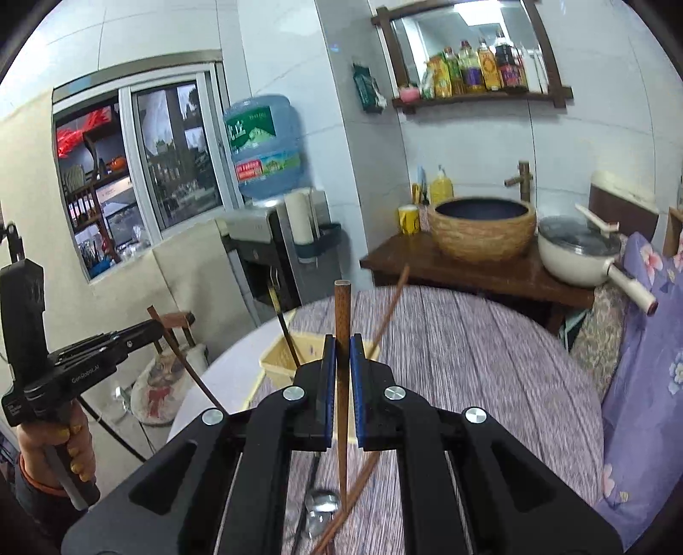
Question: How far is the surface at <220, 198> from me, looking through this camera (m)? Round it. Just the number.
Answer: 1.04

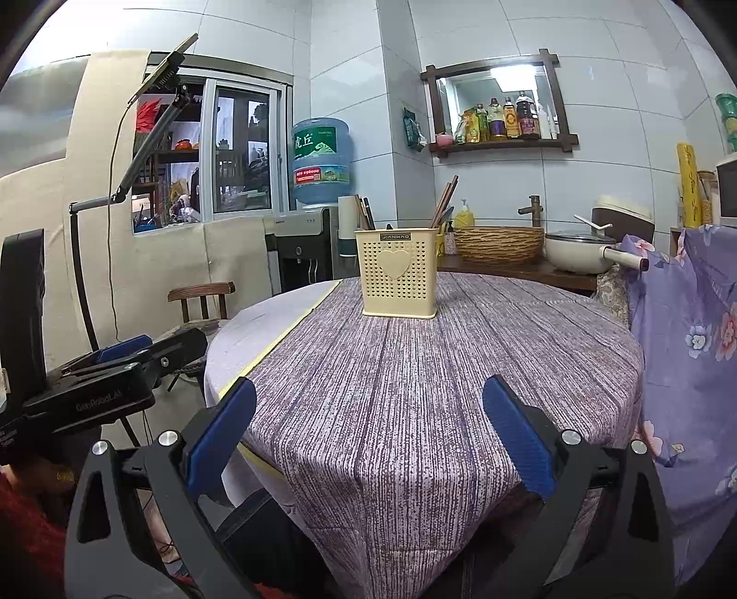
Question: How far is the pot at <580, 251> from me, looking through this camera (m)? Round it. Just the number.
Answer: 0.70

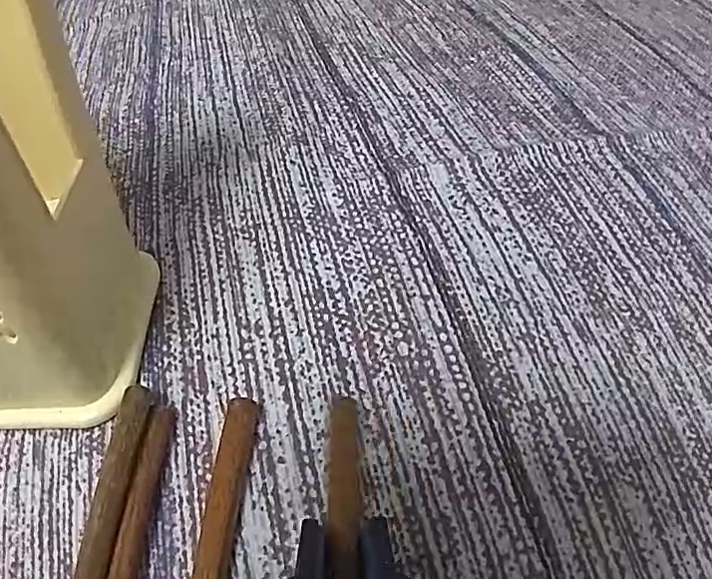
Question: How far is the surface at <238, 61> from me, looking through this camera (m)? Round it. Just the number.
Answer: 0.28

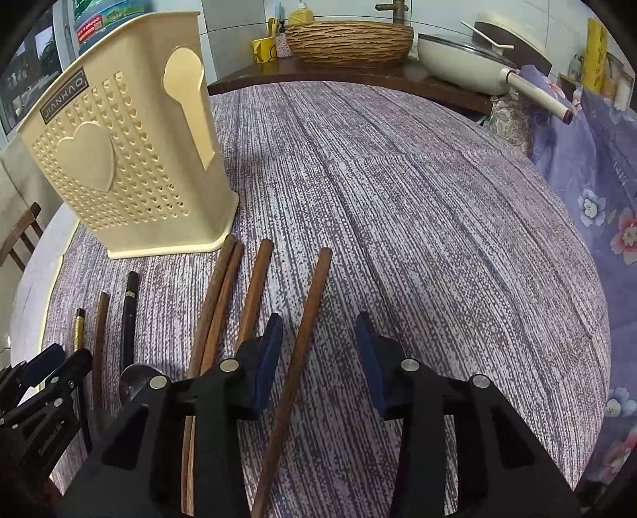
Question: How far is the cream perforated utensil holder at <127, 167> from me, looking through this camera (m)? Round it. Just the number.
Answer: 0.10

